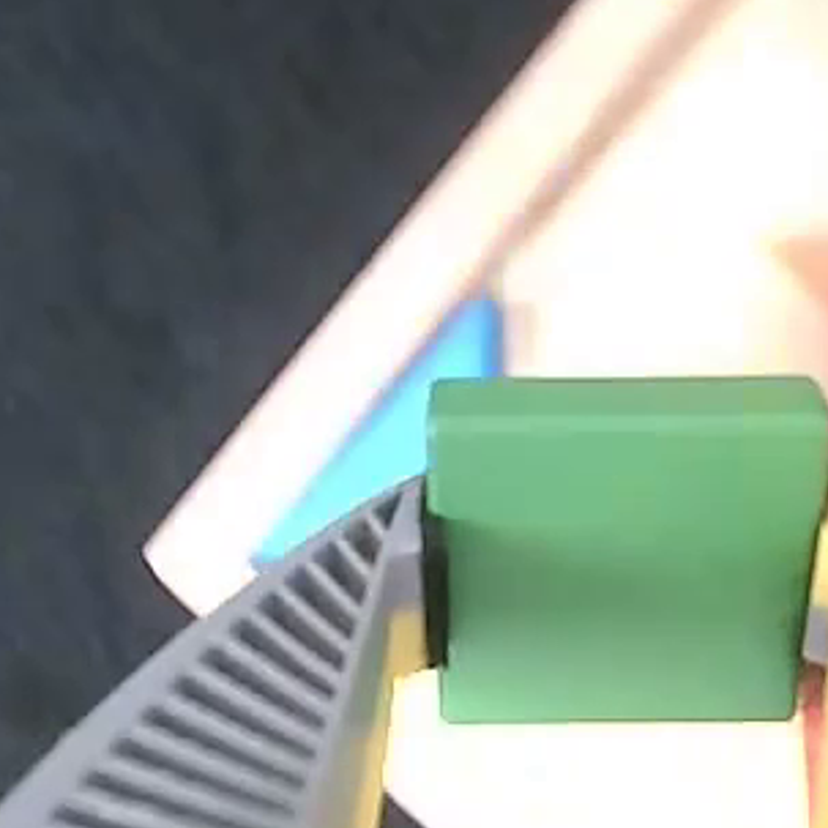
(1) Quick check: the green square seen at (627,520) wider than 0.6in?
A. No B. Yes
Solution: B
